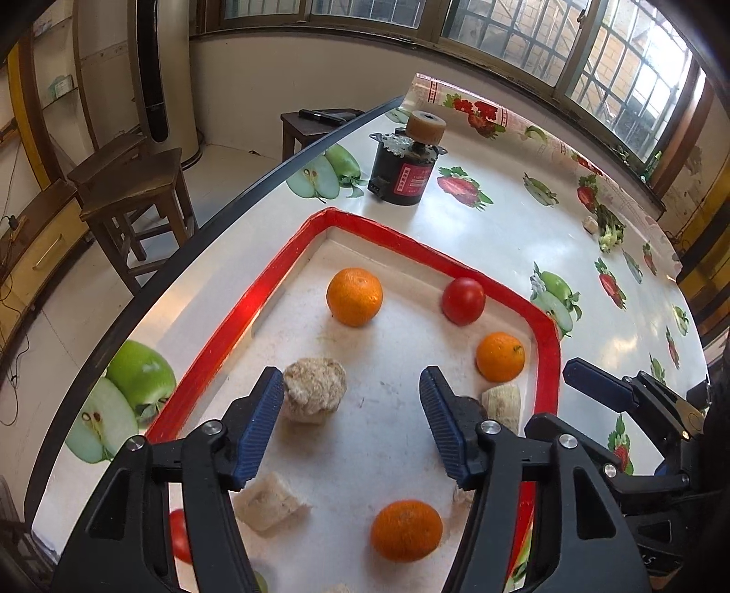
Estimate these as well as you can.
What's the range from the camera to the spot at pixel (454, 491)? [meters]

It's 0.131 m away.

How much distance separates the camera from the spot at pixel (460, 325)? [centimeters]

Its depth is about 19.4 cm.

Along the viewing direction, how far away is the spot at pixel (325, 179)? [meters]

Approximately 0.247 m.

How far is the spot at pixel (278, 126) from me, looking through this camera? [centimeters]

137.8 cm or so.

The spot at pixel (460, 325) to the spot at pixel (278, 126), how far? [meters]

Best guess: 1.647 m.

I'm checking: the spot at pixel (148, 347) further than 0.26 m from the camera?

no

